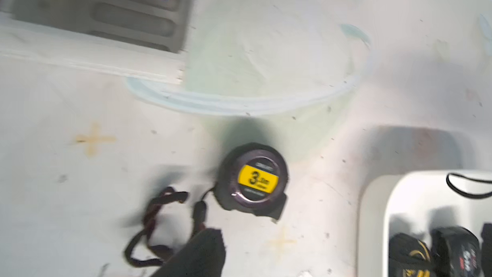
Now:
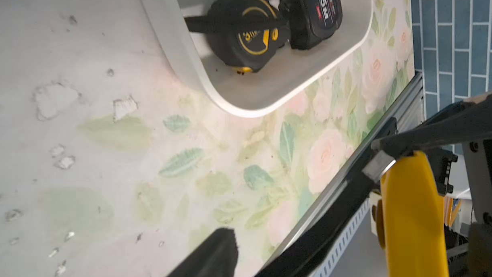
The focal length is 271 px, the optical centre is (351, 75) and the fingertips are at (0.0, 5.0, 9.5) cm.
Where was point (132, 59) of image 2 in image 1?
[341, 266]
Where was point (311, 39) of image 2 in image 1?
out of view
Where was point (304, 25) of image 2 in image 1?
[448, 270]
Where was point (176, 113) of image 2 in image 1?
out of view
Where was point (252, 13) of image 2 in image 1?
[415, 256]
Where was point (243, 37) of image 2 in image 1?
[406, 273]
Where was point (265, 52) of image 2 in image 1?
out of view
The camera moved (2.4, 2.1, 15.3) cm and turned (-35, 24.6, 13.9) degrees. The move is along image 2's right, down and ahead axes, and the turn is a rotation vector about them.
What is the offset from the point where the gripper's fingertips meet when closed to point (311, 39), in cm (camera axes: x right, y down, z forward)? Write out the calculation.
In image 1: out of view, so can't triangulate
Depth by eye ≈ 29.7 cm
Right of the camera ≈ -4.3 cm
Down from the camera ≈ -3.7 cm
From the fingertips = (right, down, depth) - fingertips = (-4.3, -3.7, 29.7) - (0.0, 5.0, 9.5) = (-4.3, -8.7, 20.2) cm
Between the fingers? no
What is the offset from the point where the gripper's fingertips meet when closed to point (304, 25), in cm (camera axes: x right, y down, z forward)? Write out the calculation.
In image 1: (448, 270)
Lens distortion: small, but non-square pixels can throw off triangulation
Depth by eye ≈ 29.0 cm
Right of the camera ≈ -5.0 cm
Down from the camera ≈ -5.1 cm
From the fingertips = (right, down, depth) - fingertips = (-5.0, -5.1, 29.0) - (0.0, 5.0, 9.5) = (-5.0, -10.1, 19.5) cm
Between the fingers? no
